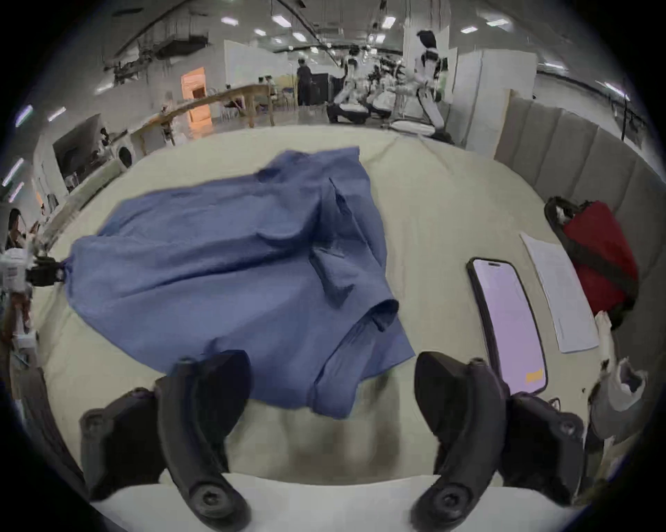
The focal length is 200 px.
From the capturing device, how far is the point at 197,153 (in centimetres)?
51.1

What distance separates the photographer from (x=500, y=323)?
0.14m

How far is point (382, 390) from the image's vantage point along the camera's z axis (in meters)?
0.12

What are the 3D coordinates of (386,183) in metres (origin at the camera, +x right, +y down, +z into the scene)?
(0.091, -0.140, 0.305)

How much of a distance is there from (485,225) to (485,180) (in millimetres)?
251

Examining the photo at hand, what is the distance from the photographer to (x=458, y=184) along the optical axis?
0.33m

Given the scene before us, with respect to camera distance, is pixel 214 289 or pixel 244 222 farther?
pixel 244 222

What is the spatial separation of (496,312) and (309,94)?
328.14 inches

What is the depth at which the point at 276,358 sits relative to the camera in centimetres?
12.5

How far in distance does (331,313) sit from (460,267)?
14.8 centimetres

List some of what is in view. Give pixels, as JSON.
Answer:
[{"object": "phone", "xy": [509, 323]}]

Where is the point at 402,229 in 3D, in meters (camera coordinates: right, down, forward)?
(0.083, -0.044, 0.224)

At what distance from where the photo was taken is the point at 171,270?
0.17 metres

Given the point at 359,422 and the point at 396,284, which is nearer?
the point at 359,422

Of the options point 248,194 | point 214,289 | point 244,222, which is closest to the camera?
point 214,289

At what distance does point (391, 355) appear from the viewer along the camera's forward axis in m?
0.14

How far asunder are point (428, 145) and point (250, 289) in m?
0.69

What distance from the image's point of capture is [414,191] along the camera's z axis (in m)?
0.29
